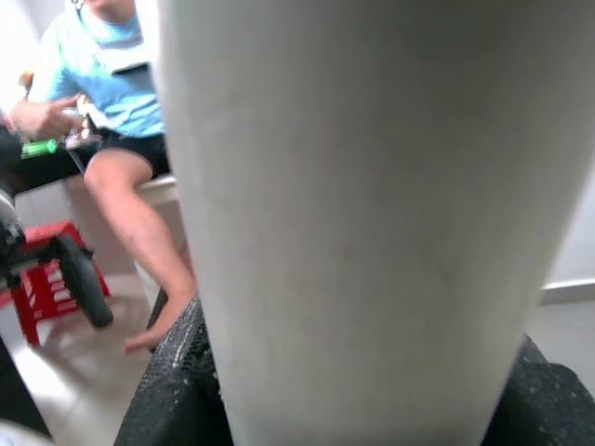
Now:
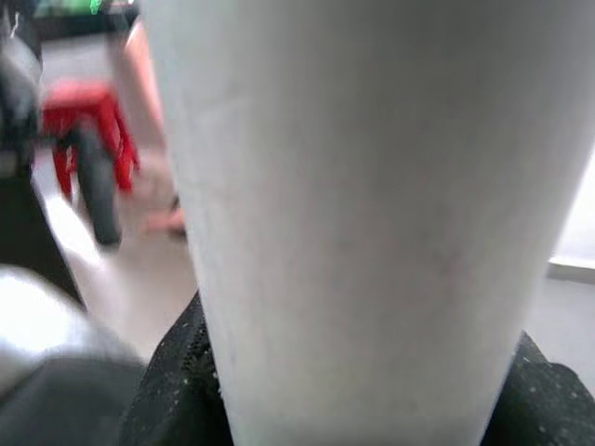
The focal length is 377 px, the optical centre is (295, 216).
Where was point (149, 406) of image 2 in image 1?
on the gripper
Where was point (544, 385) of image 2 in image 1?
on the gripper
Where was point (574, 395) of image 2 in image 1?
on the gripper
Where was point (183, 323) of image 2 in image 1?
on the gripper
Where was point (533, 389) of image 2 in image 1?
on the gripper
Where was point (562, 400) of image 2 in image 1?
on the gripper
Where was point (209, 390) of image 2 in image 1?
on the gripper
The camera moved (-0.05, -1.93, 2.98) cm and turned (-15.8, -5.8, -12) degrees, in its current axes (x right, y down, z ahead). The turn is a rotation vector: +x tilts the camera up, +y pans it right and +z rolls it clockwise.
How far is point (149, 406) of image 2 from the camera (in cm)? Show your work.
In image 1: it moves with the camera, so can't triangulate
Depth by eye ≈ 5.7 cm
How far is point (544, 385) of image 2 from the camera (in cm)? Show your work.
In image 1: it moves with the camera, so can't triangulate
Depth by eye ≈ 6.1 cm
